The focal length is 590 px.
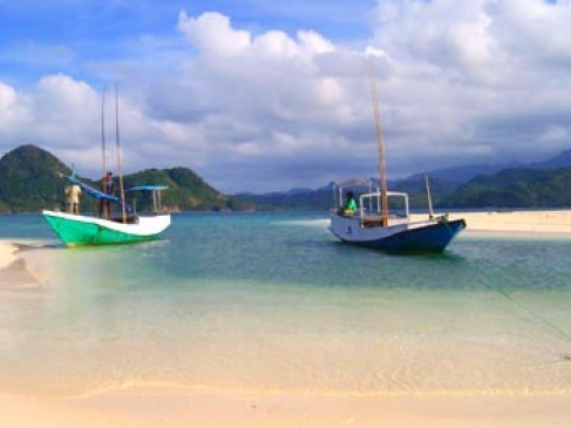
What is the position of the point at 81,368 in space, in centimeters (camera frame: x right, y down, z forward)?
(-328, 249, 929)

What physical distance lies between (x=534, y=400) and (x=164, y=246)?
1361 inches

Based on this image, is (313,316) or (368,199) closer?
(313,316)

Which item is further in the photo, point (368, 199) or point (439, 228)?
point (368, 199)

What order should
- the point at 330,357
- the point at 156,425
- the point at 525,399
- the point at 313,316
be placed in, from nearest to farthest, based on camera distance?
the point at 156,425
the point at 525,399
the point at 330,357
the point at 313,316

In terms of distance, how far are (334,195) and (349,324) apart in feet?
112

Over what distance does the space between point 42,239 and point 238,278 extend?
107ft

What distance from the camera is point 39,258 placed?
3129 cm

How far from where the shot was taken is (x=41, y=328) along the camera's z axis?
41.3 feet

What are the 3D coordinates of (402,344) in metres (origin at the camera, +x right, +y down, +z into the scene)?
(2.19, 2.46, 11.40)

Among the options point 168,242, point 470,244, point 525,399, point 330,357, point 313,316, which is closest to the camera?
point 525,399

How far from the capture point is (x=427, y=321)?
539 inches

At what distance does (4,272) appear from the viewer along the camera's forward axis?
78.8ft

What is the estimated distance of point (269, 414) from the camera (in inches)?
288

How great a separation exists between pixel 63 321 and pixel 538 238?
124ft

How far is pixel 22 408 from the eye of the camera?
23.6 ft

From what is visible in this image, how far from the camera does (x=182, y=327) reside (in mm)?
12803

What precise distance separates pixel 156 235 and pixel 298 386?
4142 centimetres

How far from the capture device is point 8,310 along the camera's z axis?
14954 millimetres

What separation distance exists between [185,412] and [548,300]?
1257 cm

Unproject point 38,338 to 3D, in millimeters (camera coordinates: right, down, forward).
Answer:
(-4994, 2512, 11593)

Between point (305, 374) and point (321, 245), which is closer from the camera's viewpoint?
point (305, 374)

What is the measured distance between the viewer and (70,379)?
8.67 meters
